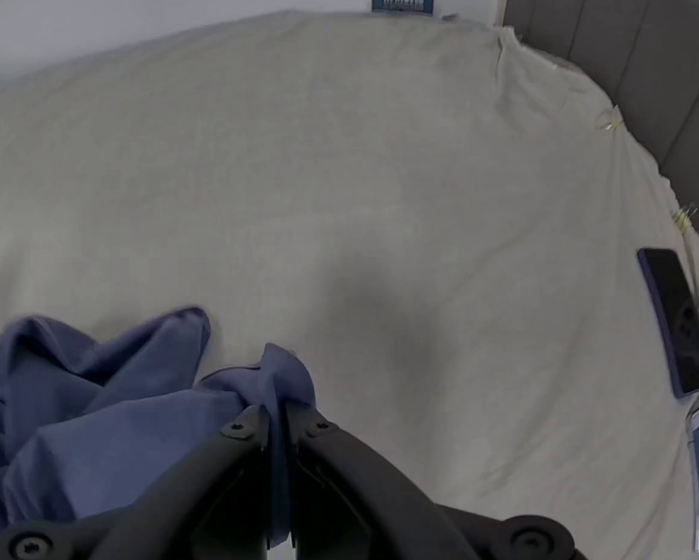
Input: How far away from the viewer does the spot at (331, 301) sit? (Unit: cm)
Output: Approx. 26.0cm
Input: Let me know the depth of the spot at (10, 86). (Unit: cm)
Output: Approx. 55.9cm
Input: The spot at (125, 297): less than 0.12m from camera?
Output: No
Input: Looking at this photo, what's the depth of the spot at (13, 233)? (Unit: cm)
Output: Approx. 26.4cm
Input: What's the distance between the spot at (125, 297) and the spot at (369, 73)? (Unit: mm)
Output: Approx. 454mm
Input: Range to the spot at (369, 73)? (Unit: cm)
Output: Approx. 46.4cm
